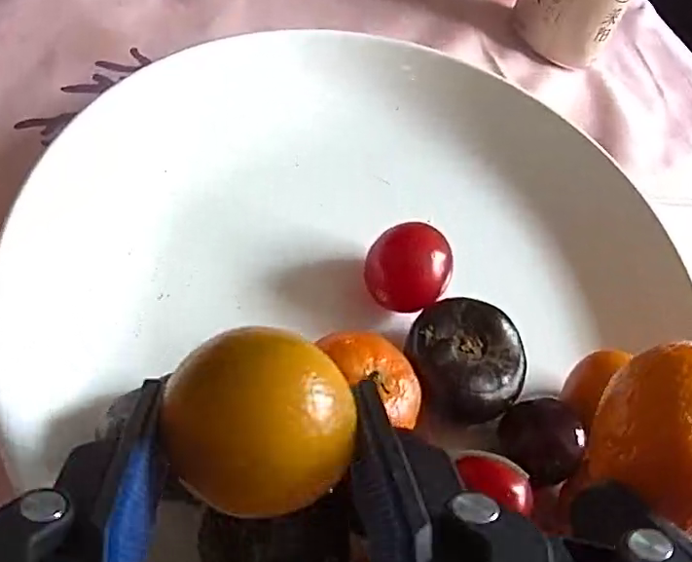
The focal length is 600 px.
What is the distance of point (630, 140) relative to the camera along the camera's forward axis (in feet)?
1.020

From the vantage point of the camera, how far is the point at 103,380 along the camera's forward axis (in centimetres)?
16.6

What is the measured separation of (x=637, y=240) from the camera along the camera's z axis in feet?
0.781

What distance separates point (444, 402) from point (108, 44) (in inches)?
8.81

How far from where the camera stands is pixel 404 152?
254mm

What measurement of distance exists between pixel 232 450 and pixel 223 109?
16.0 cm

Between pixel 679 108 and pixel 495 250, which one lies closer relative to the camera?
pixel 495 250

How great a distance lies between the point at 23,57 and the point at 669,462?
0.300 m

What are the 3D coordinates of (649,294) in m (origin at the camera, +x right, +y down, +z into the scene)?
(0.129, 0.007, 0.229)

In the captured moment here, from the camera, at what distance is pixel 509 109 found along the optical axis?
257mm

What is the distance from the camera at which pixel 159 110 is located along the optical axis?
20.5 cm

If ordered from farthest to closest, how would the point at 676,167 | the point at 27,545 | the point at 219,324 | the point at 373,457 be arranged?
1. the point at 676,167
2. the point at 219,324
3. the point at 373,457
4. the point at 27,545

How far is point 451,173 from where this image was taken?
25.6 centimetres

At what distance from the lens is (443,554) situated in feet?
0.259

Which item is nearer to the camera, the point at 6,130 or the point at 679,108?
the point at 6,130

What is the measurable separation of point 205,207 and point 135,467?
13.6 cm

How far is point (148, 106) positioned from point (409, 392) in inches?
5.29

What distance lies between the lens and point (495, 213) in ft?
0.824

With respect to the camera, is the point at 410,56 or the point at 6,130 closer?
the point at 6,130

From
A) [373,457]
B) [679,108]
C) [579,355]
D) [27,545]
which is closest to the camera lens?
[27,545]

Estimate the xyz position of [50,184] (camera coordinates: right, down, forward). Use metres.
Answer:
(-0.092, -0.030, 0.169)

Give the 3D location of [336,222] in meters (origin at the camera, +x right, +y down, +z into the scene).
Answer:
(-0.004, -0.022, 0.227)

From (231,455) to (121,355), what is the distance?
9.2 cm
